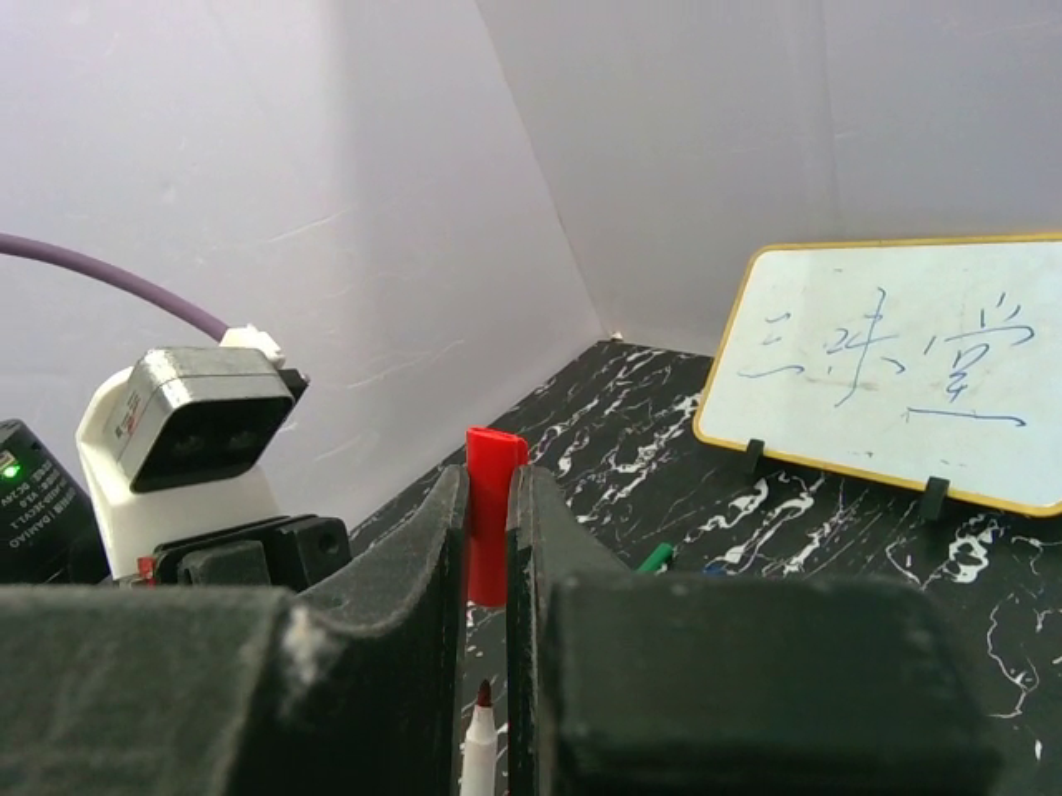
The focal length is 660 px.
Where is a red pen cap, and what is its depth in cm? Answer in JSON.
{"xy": [495, 455], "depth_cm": 14.3}
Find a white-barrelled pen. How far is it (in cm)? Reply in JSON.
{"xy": [482, 738], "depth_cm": 16.1}
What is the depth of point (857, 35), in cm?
50.8
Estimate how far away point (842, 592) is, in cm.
3.4
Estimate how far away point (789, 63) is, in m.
0.562
